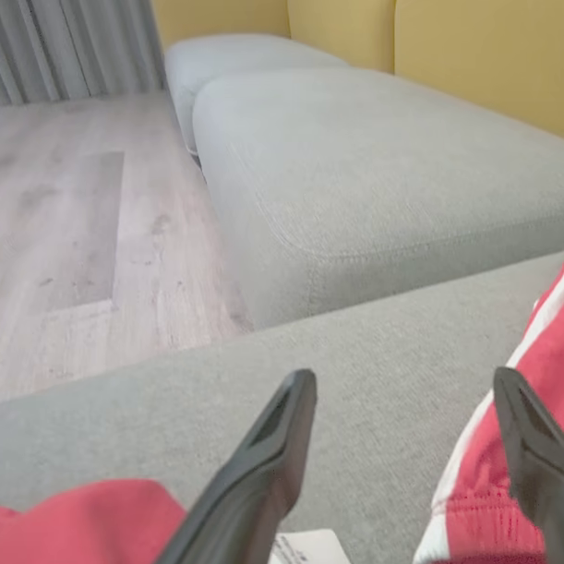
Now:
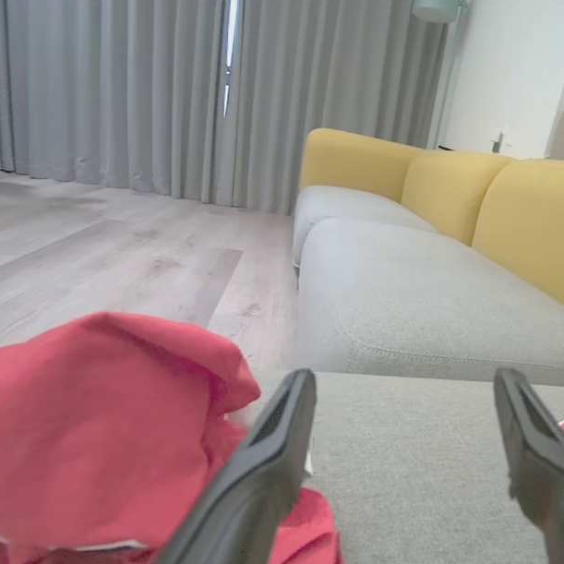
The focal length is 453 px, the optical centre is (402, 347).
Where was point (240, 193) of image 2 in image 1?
[94, 77]
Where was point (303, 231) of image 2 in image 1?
[185, 106]
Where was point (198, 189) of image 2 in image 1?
[42, 86]
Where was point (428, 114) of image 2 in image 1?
out of view
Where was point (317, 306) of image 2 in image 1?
[240, 212]
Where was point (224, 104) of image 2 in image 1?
out of view
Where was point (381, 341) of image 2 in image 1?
[343, 243]
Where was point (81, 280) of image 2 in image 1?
out of view
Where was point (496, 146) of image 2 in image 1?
out of view
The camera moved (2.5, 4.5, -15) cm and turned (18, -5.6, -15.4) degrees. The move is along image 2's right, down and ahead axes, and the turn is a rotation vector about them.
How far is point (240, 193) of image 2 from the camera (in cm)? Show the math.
Same point in image 1: (94, 77)
Lens distortion: too large to triangulate
Depth ≈ 330.9 cm
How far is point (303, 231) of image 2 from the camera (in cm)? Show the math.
Same point in image 1: (185, 106)
Lens distortion: small
With the camera's turn undone = (185, 106) rotated by (-18, 5.6, 15.4) degrees = (301, 236)
Parallax in y = 236 - 231 = 5 px, too small to triangulate
Depth ≈ 173.7 cm
